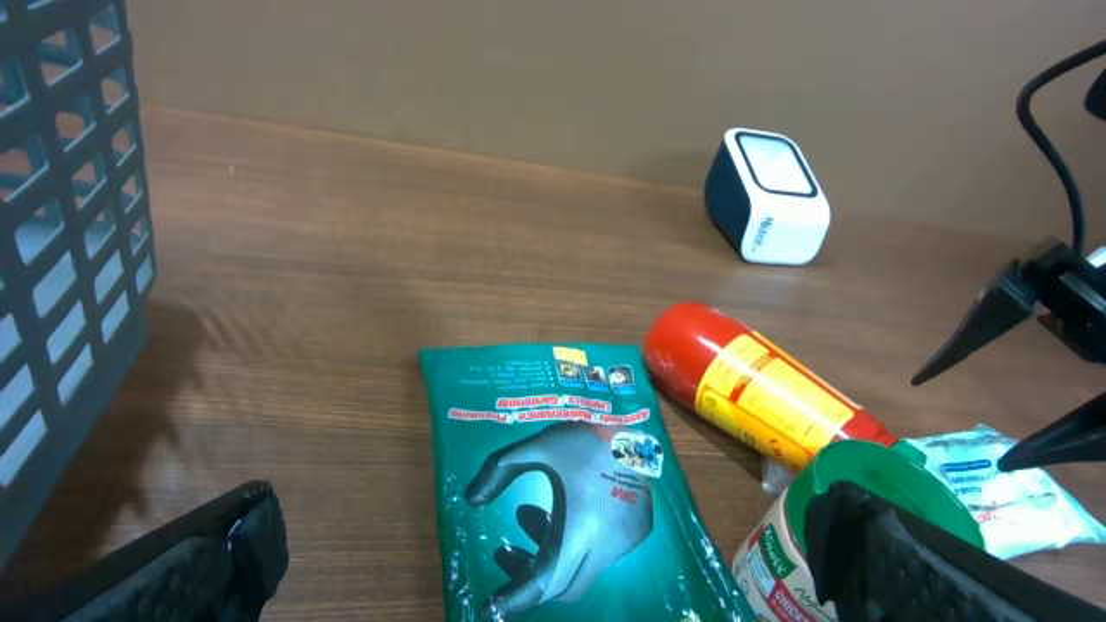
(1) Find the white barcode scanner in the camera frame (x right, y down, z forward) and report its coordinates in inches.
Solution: (7.5, -4.0, 19.9)
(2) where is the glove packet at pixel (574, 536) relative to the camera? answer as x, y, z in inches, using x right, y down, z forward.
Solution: (0.3, 3.9, 9.8)
